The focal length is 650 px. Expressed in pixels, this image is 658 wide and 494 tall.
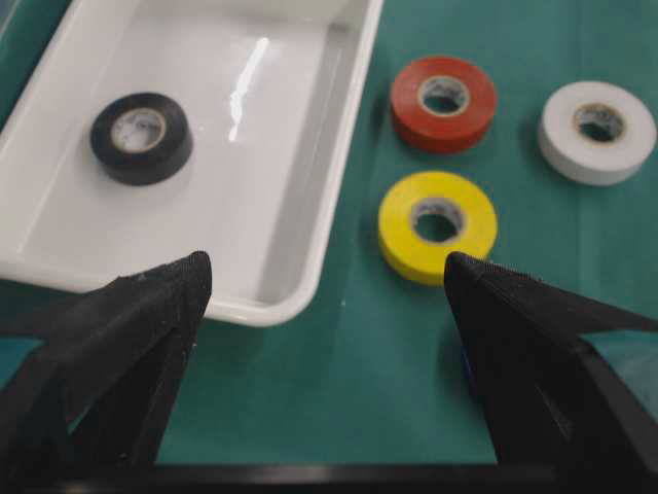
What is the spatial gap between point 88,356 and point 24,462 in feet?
0.06

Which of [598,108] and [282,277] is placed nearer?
[282,277]

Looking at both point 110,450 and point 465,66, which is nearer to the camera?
point 110,450

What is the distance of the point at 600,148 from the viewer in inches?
17.29

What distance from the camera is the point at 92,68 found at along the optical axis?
1.610ft

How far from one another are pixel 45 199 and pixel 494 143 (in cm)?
31.4

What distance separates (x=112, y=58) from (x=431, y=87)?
0.805 feet

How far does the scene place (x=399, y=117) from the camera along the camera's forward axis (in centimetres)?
45.4

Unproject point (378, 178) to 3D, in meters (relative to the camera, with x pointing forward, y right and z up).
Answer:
(0.453, 0.041, 0.044)

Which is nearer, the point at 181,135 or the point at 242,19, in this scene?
the point at 181,135

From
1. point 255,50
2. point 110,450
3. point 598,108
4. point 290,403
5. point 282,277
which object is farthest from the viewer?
point 255,50

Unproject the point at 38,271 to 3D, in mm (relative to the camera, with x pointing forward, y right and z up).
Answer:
(377, -163, -17)

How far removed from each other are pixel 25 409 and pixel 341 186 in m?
0.37

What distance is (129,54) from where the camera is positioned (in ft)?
1.67

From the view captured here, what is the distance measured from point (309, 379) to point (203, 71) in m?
0.25

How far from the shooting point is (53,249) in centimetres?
42.9

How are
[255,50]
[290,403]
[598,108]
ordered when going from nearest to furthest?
[290,403], [598,108], [255,50]

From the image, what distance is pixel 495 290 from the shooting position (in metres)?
0.13

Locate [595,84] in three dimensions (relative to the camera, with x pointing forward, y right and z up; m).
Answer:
(0.465, 0.196, 0.112)

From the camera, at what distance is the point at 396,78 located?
1.549 feet

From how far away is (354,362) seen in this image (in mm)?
392

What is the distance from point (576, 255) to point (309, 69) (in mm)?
235

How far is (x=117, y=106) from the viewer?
1.494 feet
